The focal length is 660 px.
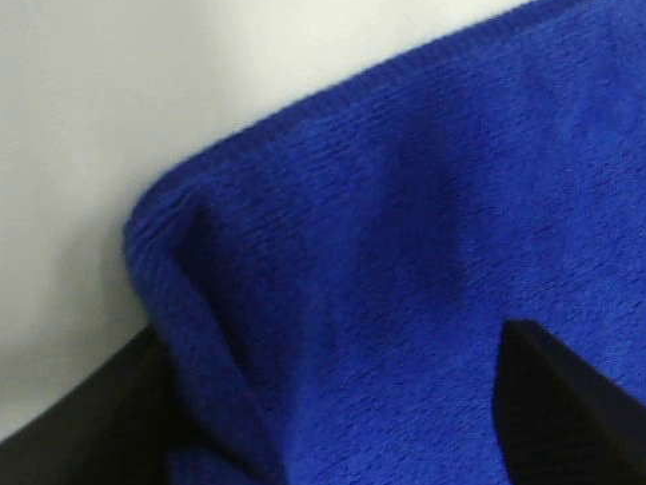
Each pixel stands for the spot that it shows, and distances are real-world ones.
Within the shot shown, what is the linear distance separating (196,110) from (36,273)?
0.038m

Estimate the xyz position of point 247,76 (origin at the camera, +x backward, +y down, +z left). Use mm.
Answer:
(-118, -30, 14)

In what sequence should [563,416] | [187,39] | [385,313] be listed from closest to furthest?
[563,416]
[187,39]
[385,313]

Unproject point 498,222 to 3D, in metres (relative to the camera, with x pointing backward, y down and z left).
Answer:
(-0.141, -0.004, -0.038)

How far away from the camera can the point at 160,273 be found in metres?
0.109

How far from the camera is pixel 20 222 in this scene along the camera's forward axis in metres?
0.110

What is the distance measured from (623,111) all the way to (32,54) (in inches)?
4.88

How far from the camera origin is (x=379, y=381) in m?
0.136

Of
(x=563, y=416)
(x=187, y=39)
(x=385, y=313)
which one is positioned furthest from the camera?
(x=385, y=313)

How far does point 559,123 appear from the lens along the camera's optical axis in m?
0.143

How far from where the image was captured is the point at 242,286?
0.117 meters

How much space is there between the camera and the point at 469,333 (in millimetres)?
142

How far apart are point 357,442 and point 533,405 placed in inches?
1.69

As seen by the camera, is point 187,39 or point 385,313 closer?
point 187,39

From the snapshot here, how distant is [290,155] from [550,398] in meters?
0.058

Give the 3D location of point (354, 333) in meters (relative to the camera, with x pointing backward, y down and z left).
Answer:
(-0.131, 0.018, -0.006)

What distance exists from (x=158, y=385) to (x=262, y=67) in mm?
58

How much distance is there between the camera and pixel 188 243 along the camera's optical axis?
0.112 metres

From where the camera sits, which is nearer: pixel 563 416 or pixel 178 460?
pixel 563 416

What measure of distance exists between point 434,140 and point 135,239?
6.0 cm

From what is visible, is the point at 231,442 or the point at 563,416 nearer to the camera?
the point at 563,416

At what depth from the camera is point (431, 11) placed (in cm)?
12.9

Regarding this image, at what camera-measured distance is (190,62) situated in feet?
0.374
